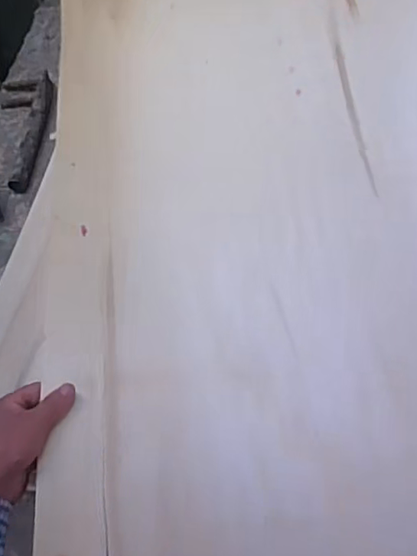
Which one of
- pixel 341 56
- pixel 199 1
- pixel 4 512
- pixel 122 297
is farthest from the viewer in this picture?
pixel 199 1

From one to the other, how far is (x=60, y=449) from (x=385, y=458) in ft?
1.037

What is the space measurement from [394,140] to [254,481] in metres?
0.410

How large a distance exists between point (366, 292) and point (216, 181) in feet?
0.776

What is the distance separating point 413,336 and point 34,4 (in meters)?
1.238

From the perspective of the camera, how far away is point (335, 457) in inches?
22.22

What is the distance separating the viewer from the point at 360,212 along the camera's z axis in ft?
2.131

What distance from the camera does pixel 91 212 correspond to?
27.28 inches

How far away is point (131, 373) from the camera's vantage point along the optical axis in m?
0.611

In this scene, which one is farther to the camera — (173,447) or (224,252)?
(224,252)

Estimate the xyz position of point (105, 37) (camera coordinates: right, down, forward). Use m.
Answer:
(-0.165, -0.386, 0.886)

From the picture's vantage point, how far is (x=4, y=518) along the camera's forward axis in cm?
48.0

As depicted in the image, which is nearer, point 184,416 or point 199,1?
point 184,416

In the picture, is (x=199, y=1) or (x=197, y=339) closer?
(x=197, y=339)

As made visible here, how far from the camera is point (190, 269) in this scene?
674mm

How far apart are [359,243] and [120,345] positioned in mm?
292

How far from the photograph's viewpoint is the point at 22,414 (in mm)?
535

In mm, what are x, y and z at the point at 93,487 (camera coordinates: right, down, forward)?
(-112, 204, 541)

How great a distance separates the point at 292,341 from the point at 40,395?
0.274 meters

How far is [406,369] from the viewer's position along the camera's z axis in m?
0.569

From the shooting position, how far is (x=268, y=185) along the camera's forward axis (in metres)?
0.704

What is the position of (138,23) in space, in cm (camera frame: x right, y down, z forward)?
(-11.6, -41.6, 90.4)

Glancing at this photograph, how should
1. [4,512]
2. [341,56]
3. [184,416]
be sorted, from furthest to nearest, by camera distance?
[341,56]
[184,416]
[4,512]
